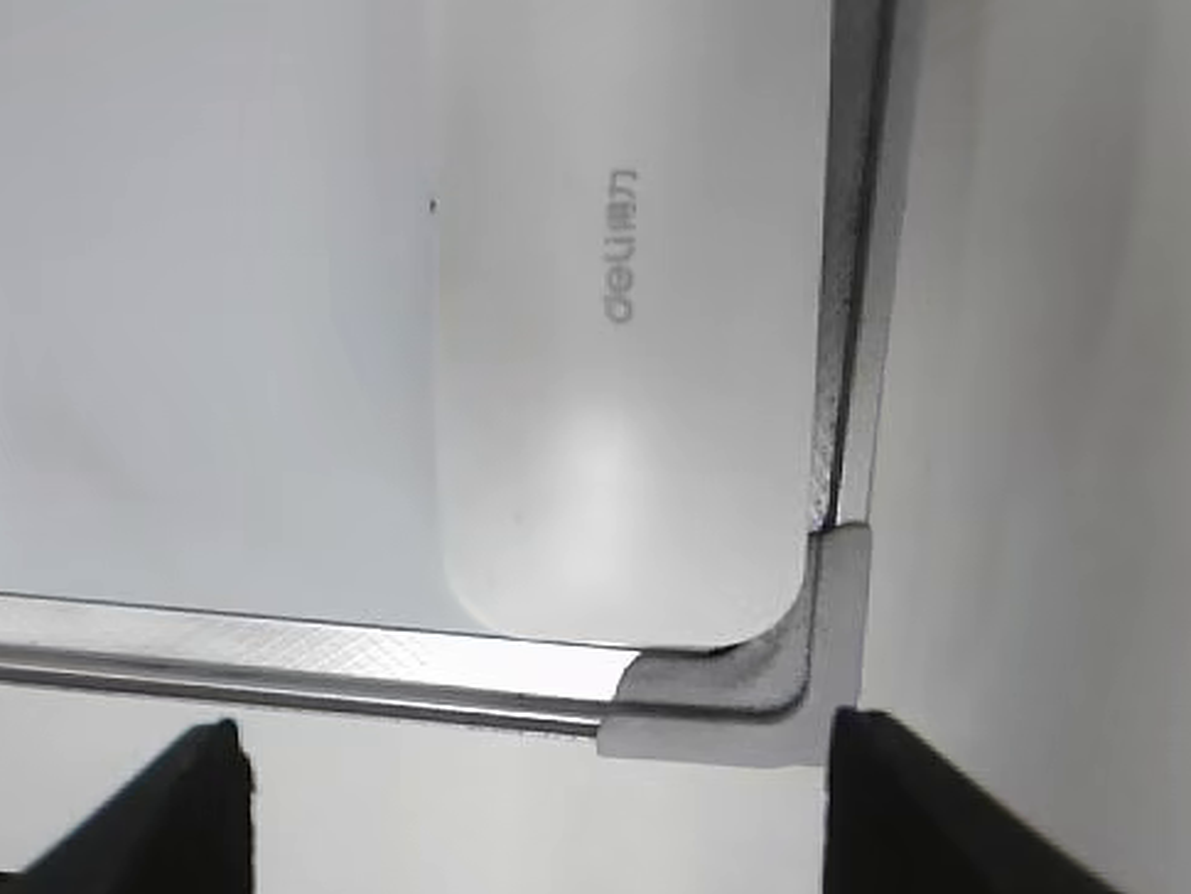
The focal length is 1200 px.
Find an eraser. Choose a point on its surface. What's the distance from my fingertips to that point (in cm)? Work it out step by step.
Where the fingertips would meet: pixel (531, 797), depth ≈ 12.1 cm
Eraser: pixel (624, 369), depth ≈ 19.1 cm
Ahead = object depth - fingertip depth = 19.1 - 12.1 = 7.0 cm
Right of the fingertips ≈ 1.4 cm
Down from the fingertips ≈ -5.3 cm
Straight-line distance = √(ahead² + right² + down²) = √(7.0² + 1.4² + (-5.3)²) = 8.9 cm
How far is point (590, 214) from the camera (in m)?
0.19
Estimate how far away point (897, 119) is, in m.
0.21
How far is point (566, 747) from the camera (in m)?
0.25
